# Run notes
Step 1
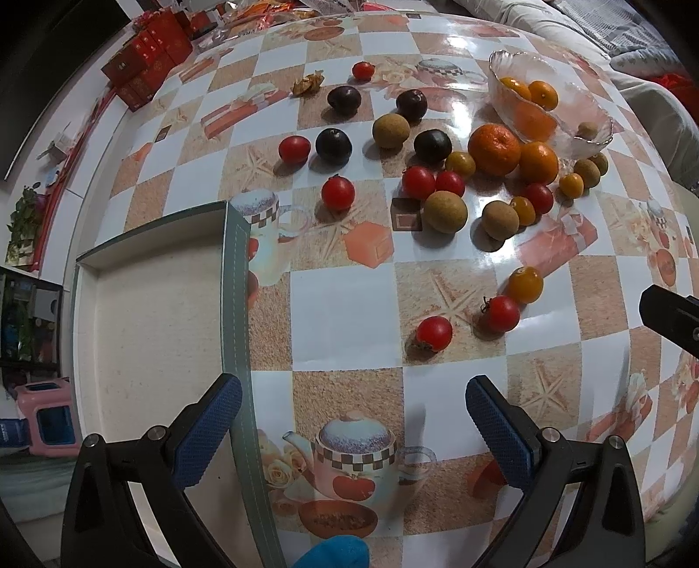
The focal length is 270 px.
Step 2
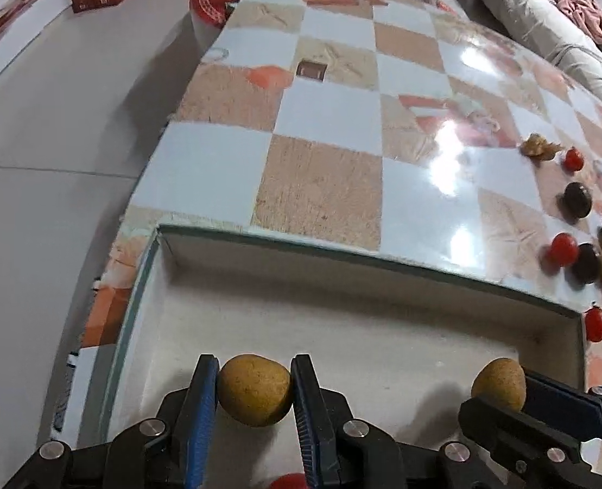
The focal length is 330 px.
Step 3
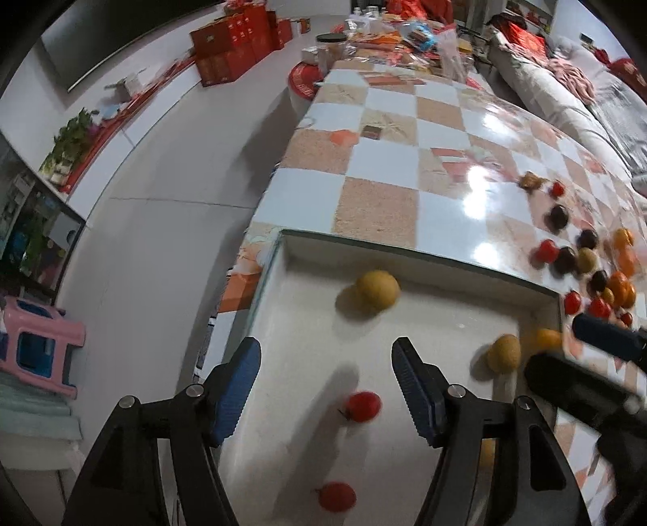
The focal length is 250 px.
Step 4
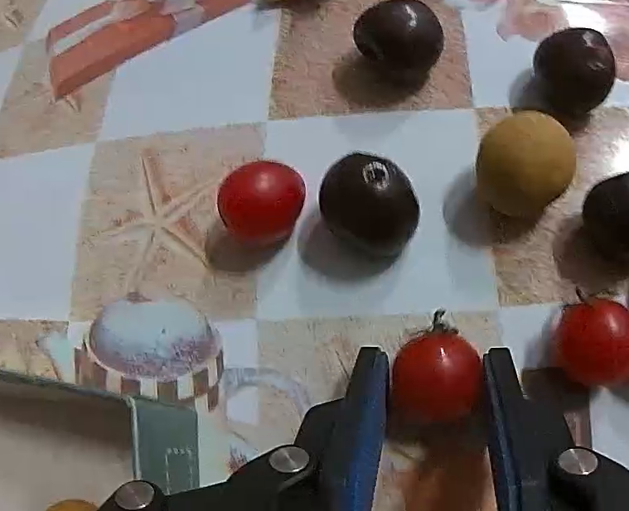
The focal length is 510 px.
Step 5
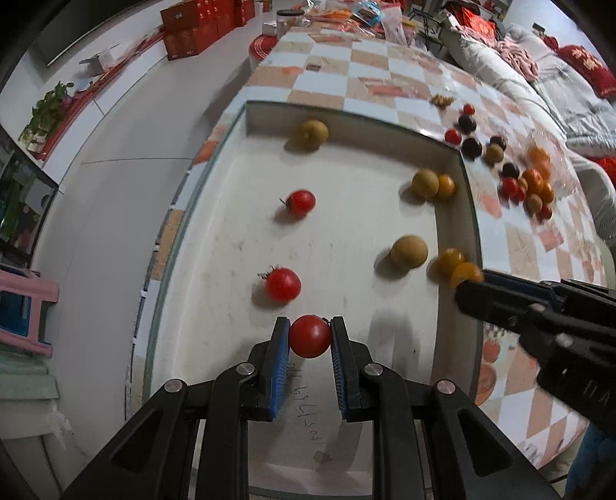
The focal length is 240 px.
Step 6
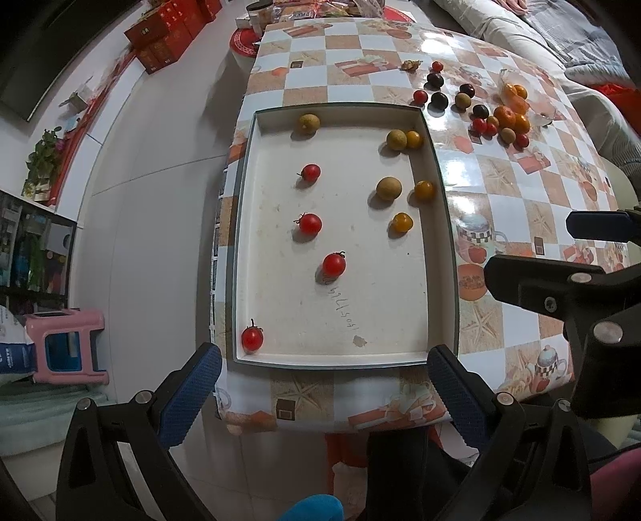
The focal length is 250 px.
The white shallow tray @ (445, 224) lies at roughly 22.3cm from the camera.
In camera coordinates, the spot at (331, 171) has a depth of 26.5cm.
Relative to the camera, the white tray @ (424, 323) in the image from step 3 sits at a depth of 15.5cm.
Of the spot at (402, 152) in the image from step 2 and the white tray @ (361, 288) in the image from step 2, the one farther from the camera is the spot at (402, 152) in the image from step 2.
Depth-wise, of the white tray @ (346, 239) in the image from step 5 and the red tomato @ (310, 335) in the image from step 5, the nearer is the red tomato.
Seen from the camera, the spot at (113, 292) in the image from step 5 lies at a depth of 67.4cm.
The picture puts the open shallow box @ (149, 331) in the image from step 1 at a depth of 17.0cm.
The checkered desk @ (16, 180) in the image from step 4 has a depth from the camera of 17.5cm.
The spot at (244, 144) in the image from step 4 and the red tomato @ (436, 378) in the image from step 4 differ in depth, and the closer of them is the red tomato @ (436, 378) in the image from step 4.
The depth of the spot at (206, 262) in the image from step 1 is 17.5cm.
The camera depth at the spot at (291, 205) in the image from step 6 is 26.1cm.
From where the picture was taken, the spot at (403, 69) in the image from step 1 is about 19.8cm away.
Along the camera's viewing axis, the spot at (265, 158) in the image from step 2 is 18.1cm out.
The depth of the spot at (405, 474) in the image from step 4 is 12.0cm.
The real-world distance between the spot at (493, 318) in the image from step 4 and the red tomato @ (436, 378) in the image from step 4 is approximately 2.9cm.
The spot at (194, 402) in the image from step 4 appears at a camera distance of 13.6cm.
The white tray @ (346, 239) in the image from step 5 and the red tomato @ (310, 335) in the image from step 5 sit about 8.7cm from each other.
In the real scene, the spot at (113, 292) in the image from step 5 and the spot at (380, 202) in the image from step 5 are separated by 96.2cm, point to point.
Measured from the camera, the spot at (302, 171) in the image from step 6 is 24.9cm away.
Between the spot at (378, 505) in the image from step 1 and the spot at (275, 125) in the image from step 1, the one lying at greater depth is the spot at (275, 125) in the image from step 1.
